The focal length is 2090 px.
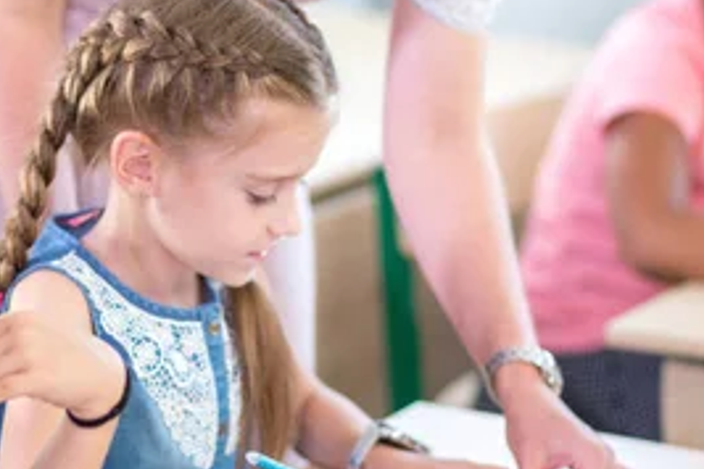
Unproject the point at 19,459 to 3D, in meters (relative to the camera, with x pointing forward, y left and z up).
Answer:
(1.52, 0.24, -0.16)

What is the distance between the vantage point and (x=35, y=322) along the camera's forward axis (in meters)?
1.32

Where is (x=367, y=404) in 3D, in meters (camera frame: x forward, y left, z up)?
(3.25, -0.02, -0.26)

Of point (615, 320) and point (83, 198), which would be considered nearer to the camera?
point (83, 198)

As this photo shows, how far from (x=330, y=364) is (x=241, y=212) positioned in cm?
151

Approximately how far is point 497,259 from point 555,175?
39.0 inches

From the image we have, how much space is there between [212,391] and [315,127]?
24 cm

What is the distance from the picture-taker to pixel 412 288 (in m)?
3.20

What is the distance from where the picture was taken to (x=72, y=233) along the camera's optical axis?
1.69 m

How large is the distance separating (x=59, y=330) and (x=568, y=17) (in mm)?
2553

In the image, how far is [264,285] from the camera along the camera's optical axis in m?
1.80

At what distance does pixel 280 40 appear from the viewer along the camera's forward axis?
5.28 feet

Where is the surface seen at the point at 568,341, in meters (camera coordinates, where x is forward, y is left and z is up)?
(2.79, -0.29, -0.14)

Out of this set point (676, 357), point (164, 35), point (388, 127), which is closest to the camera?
point (164, 35)

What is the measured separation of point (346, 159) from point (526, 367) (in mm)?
1266

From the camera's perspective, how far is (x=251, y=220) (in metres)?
1.59

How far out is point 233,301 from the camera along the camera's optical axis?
5.72ft

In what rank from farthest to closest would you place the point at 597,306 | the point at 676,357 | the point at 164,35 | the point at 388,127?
the point at 597,306 → the point at 676,357 → the point at 388,127 → the point at 164,35

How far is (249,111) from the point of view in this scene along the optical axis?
1582 millimetres

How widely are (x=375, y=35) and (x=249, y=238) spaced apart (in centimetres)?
225

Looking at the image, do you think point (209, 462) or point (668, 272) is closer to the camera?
point (209, 462)

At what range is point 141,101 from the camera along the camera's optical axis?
1.60m
